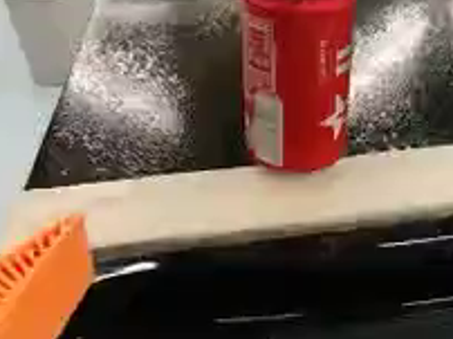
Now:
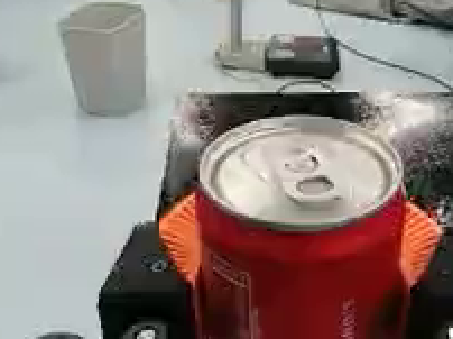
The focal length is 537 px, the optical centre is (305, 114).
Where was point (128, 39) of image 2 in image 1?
[77, 5]
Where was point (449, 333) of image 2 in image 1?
moved
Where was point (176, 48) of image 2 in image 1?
hidden
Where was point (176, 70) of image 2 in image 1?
hidden
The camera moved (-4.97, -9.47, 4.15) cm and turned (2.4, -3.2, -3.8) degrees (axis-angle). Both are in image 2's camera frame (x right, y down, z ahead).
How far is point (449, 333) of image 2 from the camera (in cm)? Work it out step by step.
In image 1: it moved, so can't triangulate
Depth by eye ~ 12.8 cm
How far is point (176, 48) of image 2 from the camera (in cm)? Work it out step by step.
In image 1: hidden, so can't triangulate
Depth by eye ~ 280.0 cm
